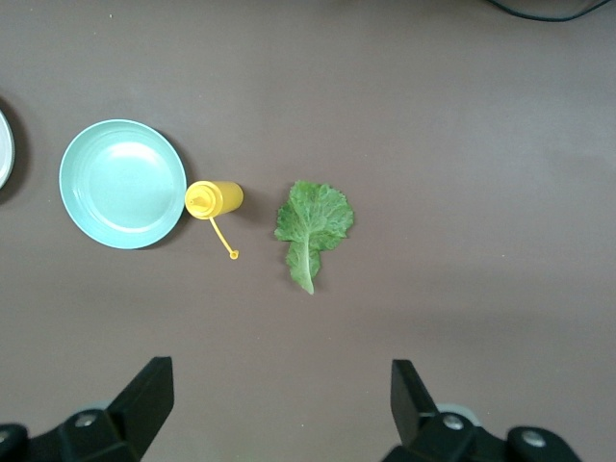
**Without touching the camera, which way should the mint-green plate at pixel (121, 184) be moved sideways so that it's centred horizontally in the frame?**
Right.

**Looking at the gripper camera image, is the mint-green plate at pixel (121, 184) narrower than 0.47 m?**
Yes.

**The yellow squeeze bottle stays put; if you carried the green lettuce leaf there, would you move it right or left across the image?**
Left.

